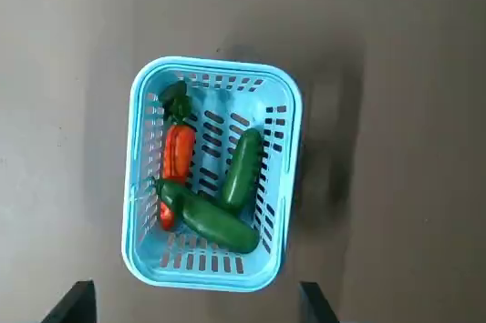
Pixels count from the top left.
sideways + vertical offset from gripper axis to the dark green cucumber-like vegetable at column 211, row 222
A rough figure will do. Left by 4 millimeters, then down by 70 millimeters.
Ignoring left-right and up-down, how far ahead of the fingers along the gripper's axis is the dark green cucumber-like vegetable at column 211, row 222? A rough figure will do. About 338 millimeters.
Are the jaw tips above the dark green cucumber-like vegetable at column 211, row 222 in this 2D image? No.
